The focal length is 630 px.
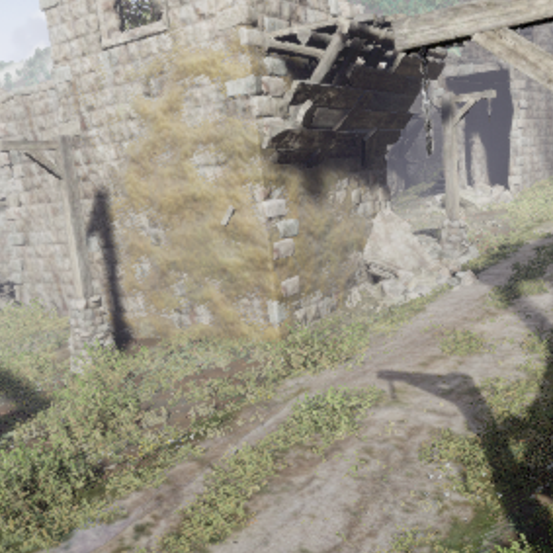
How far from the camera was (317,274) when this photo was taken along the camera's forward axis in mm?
14576

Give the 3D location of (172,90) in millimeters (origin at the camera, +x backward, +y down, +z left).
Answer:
(-13743, -4004, 2209)

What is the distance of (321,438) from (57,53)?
12083mm

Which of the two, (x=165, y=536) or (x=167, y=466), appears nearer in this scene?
(x=165, y=536)

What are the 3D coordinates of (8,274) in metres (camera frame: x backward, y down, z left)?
(-25.94, -0.06, 10.81)

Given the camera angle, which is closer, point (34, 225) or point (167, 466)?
point (167, 466)

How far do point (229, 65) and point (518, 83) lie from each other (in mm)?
19173

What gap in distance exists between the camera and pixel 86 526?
711 centimetres

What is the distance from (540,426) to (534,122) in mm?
24903

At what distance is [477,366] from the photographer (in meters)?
10.2

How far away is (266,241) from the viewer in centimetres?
1307

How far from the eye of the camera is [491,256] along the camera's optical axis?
1710 centimetres

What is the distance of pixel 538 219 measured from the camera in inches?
875

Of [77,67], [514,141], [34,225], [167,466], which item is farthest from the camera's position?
[514,141]

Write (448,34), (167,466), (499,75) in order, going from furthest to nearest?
(499,75), (167,466), (448,34)

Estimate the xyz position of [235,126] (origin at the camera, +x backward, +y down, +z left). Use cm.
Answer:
(-1296, -308, 81)

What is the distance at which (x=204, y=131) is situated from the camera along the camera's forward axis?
13.5 meters

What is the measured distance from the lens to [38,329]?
1941 centimetres

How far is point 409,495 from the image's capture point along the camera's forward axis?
22.4 ft

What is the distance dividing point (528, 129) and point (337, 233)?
1786 cm

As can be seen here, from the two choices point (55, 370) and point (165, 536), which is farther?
point (55, 370)

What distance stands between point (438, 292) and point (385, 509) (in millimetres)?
8998

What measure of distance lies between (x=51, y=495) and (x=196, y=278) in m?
6.78
